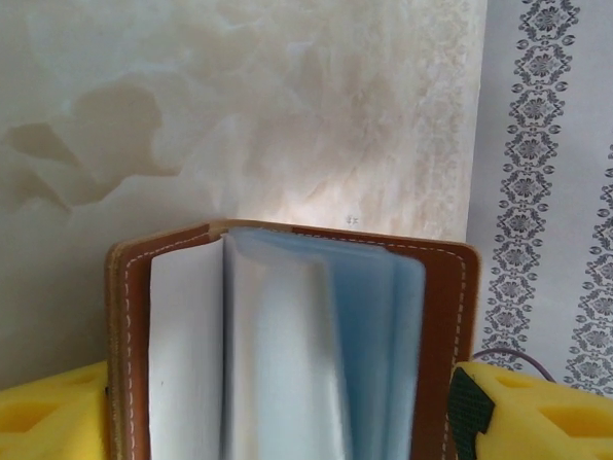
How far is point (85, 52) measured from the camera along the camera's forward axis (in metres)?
0.092

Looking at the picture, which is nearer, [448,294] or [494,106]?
[448,294]

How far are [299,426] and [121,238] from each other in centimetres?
6.7

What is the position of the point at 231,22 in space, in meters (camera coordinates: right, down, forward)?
(-0.025, -0.069, 0.132)

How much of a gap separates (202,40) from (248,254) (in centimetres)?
7.1

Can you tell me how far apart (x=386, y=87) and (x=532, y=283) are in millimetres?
555

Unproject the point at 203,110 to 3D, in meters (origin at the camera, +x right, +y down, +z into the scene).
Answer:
(-0.033, -0.038, 0.127)

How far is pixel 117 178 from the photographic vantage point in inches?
4.08

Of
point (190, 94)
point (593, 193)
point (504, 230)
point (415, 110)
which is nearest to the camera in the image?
point (190, 94)

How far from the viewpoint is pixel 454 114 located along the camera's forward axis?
1.473 feet

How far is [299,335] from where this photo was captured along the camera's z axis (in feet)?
0.312

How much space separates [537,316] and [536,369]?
0.101 metres

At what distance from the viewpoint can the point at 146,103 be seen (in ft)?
0.355

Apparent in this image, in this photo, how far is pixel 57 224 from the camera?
9.1 cm

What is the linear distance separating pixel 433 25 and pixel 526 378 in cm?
32.8

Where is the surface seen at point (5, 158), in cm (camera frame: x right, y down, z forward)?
(-6.2, -1.5, 8.1)

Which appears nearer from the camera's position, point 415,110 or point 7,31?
point 7,31

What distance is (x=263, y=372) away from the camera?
96 mm

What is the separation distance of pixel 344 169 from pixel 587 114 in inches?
20.92

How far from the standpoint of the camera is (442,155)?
0.426 meters

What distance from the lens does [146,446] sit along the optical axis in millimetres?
77

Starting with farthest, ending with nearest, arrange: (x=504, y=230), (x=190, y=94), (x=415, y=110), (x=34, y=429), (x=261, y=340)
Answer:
(x=504, y=230)
(x=415, y=110)
(x=190, y=94)
(x=261, y=340)
(x=34, y=429)

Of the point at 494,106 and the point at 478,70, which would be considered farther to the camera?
the point at 494,106
